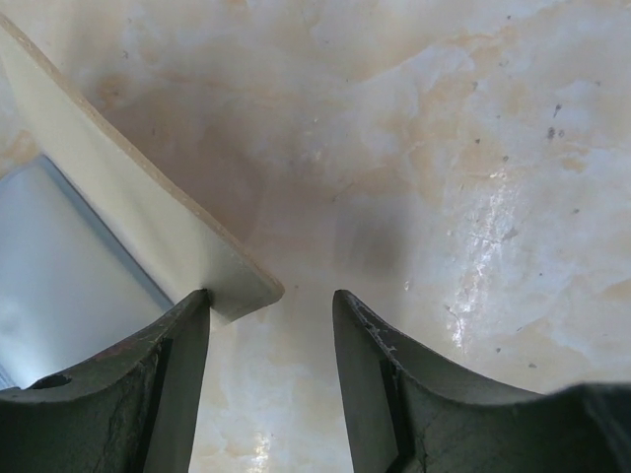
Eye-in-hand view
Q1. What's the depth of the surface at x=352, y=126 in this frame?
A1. 15.1 cm

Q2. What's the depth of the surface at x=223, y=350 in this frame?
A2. 17.6 cm

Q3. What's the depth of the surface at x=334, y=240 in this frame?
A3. 16.0 cm

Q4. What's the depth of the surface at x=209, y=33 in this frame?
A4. 15.1 cm

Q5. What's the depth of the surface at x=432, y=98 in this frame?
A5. 14.5 cm

